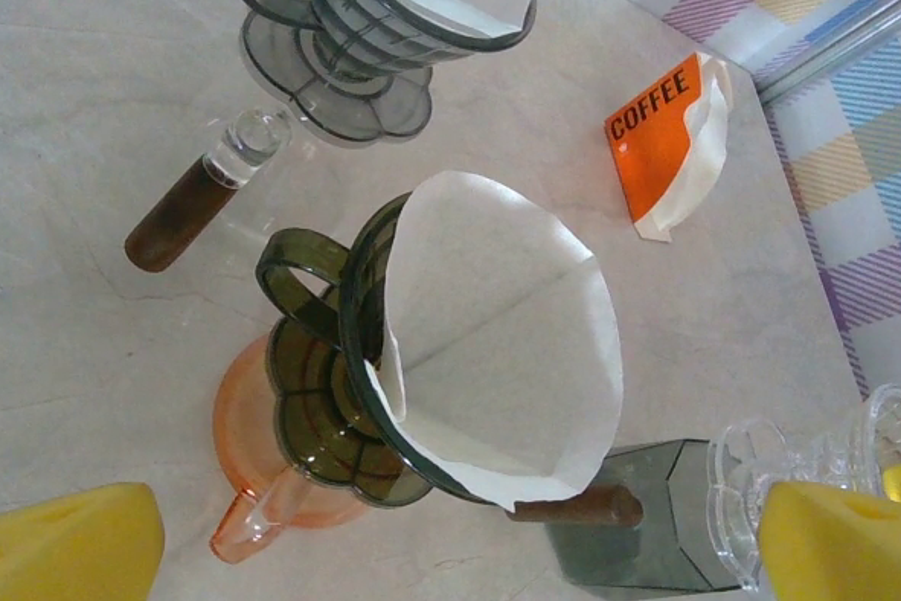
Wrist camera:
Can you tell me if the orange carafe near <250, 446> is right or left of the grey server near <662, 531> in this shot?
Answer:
left
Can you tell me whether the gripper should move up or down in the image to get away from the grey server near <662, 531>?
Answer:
up
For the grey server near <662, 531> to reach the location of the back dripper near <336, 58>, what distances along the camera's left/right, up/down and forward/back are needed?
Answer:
left 15.9 centimeters, up 22.4 centimeters, back 5.8 centimeters
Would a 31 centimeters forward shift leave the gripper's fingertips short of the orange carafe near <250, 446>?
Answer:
no
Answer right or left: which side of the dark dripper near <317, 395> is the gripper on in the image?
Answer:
right
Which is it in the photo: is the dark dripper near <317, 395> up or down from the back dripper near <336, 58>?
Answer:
down
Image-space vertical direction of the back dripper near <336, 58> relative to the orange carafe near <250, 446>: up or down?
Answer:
up
